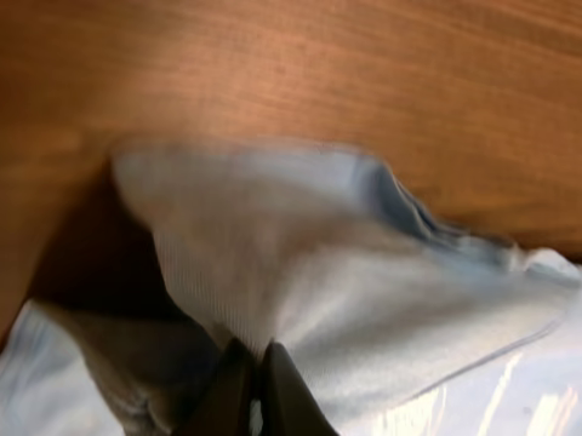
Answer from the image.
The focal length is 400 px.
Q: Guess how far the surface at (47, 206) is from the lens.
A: Around 15.9 cm.
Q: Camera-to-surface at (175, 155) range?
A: Around 17.1 cm.
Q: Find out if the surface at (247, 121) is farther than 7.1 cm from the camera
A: Yes.
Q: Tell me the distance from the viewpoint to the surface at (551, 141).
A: Around 24.3 cm.
